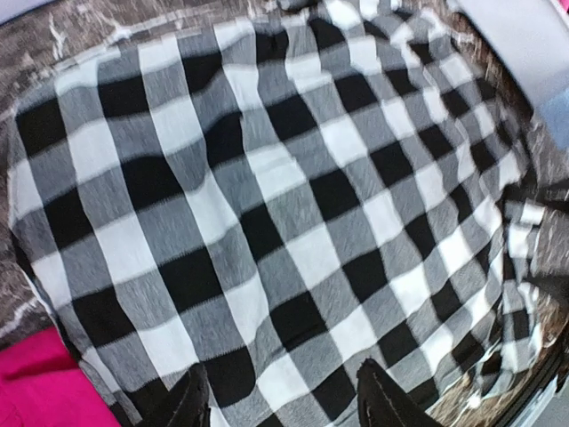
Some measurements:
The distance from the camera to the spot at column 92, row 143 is 19.5 centimetres.
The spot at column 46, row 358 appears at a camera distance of 16.1 centimetres.
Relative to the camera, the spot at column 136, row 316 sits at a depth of 19.5 centimetres.
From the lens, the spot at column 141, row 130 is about 20.8 centimetres away.
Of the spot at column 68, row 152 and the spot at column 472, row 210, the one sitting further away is the spot at column 472, row 210.
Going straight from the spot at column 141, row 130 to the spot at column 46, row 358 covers 18.8 centimetres.
